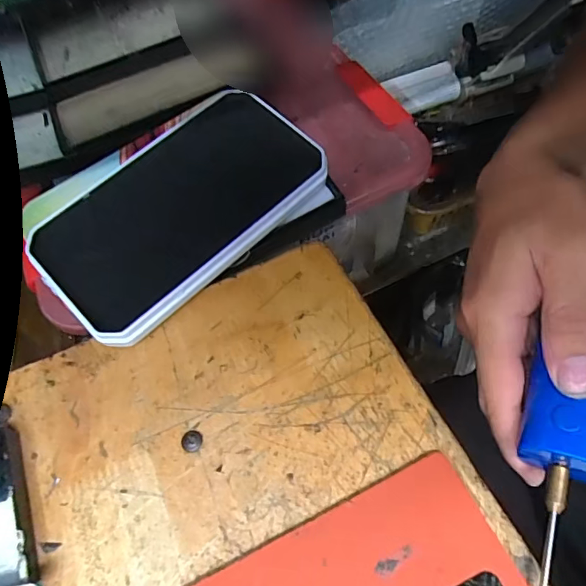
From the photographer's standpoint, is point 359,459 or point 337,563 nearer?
point 337,563

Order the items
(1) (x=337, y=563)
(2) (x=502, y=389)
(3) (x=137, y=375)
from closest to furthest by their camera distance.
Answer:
(1) (x=337, y=563) < (2) (x=502, y=389) < (3) (x=137, y=375)

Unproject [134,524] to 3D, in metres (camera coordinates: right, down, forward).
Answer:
(-0.075, 0.110, 0.222)

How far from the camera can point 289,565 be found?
20.4cm

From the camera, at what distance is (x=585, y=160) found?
273 mm

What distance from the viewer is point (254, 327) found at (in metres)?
0.270

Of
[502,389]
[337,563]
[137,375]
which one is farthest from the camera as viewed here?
[137,375]

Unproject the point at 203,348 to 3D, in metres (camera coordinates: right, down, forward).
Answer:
(-0.050, 0.031, 0.265)

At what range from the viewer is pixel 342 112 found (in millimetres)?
402

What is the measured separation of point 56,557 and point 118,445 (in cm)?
5.4

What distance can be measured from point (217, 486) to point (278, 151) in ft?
0.646

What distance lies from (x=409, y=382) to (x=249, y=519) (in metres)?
0.104

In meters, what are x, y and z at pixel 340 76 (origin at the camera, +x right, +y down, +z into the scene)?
(0.042, -0.191, 0.413)

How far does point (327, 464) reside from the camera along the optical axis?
229 mm

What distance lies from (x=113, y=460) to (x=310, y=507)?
102 millimetres

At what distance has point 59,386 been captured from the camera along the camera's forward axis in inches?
10.22

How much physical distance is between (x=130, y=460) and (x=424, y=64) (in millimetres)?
498

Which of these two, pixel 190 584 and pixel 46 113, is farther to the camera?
pixel 46 113

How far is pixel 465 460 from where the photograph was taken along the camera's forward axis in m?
0.225

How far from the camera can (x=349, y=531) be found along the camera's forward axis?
0.685ft

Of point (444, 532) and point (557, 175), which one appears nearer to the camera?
point (444, 532)

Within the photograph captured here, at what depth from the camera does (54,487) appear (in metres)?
0.233

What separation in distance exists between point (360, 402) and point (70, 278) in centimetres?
17.9
